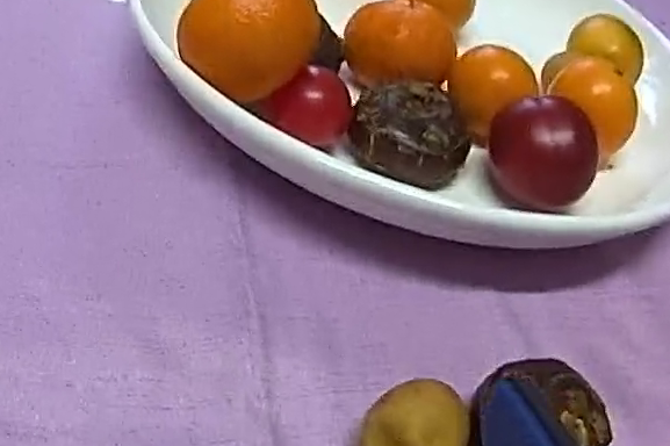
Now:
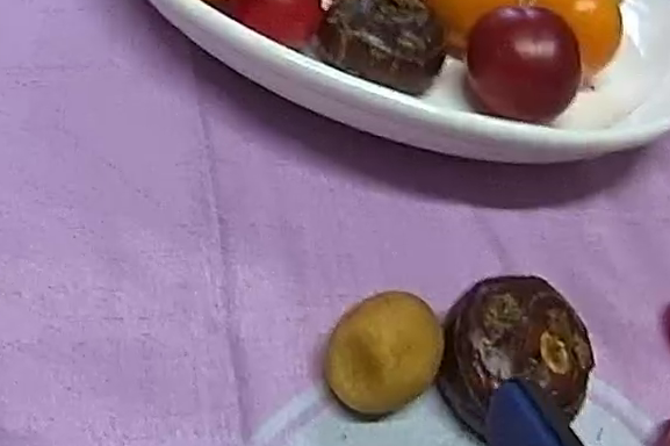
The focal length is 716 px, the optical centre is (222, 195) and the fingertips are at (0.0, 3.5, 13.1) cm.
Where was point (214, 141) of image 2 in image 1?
[251, 237]
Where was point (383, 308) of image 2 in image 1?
[413, 394]
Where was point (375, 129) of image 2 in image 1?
[403, 223]
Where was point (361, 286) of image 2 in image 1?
[392, 374]
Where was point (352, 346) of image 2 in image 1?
[384, 430]
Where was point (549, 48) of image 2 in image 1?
[567, 136]
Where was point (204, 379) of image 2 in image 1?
out of view
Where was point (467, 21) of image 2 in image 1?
[488, 112]
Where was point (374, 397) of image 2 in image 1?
out of view
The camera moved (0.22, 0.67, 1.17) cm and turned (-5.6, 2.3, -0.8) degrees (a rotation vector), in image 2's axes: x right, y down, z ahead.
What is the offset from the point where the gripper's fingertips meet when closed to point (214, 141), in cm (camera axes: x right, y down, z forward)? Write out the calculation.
Same point in image 1: (251, 237)
Lens distortion: small
With the camera's turn undone = (251, 237) rotated by (5.6, -2.3, 0.8) degrees = (222, 167)
Disparity in y = 167 - 141 = 26 px
Pixels from centre = 167 - 195 = -28 px
Depth = (focal length * move down - pixels from centre * move ahead) / disparity = (716 * 0.67 - (-28) * 1.17) / 26 = (479.72 - (-32.76)) / 26 = 512.48 / 26 = 19.7 cm
Right of the camera = (x - centre x) * depth / focal length = (214 - 222) * 19.7 / 716 = -0.2 cm
Down from the camera = (y - centre y) * depth / focal length = (141 - 195) * 19.7 / 716 = -1.5 cm
From the fingertips = (right, down, depth) - fingertips = (-0.2, -1.5, 19.7) - (0.0, 3.5, 13.1) = (-0.2, -5.0, 6.6) cm
Would the fingertips close on that exact spot? no
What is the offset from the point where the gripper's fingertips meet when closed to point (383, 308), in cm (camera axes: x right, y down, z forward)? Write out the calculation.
Same point in image 1: (413, 394)
Lens distortion: too large to triangulate
Depth by eye: about 15.1 cm
Right of the camera = (x - centre x) * depth / focal length = (383 - 222) * 15.1 / 716 = 3.4 cm
Down from the camera = (y - centre y) * depth / focal length = (308 - 195) * 15.1 / 716 = 2.4 cm
From the fingertips = (right, down, depth) - fingertips = (3.4, 2.4, 15.1) - (0.0, 3.5, 13.1) = (3.4, -1.1, 2.0) cm
Would the fingertips close on that exact spot? no
